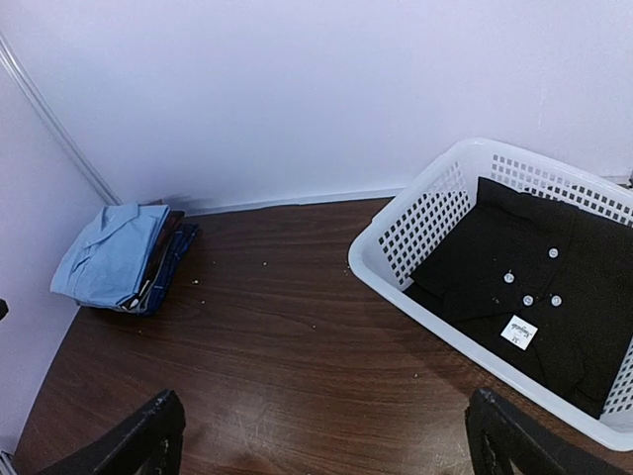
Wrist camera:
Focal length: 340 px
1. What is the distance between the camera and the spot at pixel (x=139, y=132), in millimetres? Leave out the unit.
608
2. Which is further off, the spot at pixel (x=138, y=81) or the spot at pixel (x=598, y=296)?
spot at pixel (x=138, y=81)
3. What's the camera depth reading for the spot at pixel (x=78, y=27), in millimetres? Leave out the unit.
432
